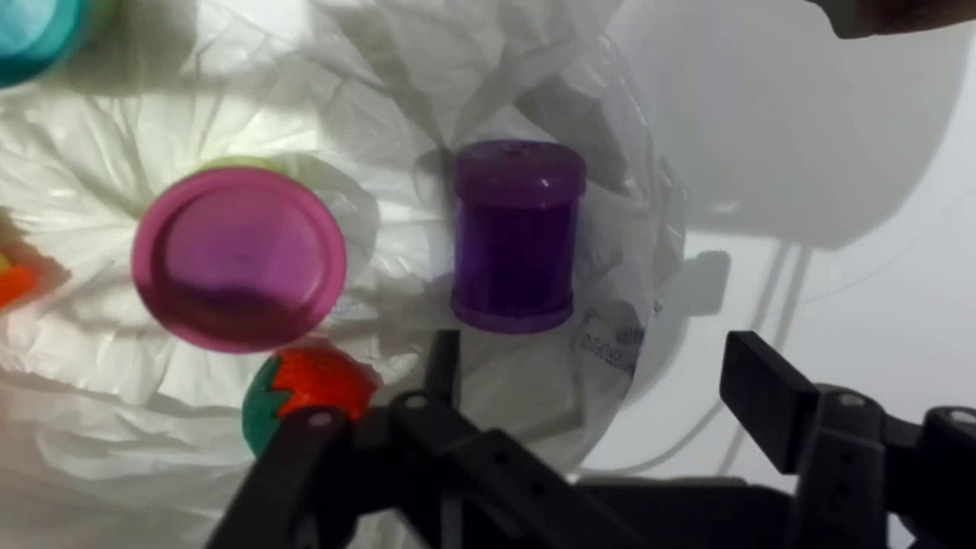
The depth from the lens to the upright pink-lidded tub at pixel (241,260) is 14.7 centimetres.
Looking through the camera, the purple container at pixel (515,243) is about 18.5 centimetres away.
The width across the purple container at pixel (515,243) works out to 4.1 centimetres.
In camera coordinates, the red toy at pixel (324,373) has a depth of 20.1 centimetres.
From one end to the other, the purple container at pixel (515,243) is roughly 6.8 centimetres.
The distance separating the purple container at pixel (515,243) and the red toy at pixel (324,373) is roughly 8.3 centimetres.
